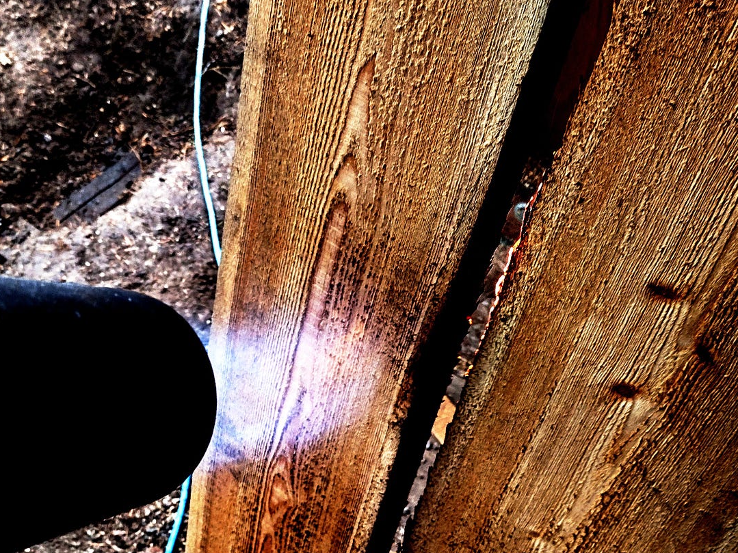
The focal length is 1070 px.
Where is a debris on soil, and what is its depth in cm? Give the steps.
Location: (100, 191)
Endpoints: (58, 220), (139, 163)
Size in pixels = √((139 − 58)² + (220 − 163)²) = 99 px
Actual size ≈ 22.0 cm
Distance from the camera = focal length × actual size / size in pixels = 1070 × 22.0 / 99 = 237.8 cm
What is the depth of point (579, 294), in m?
0.96
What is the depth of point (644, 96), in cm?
92.2
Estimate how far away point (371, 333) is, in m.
1.02
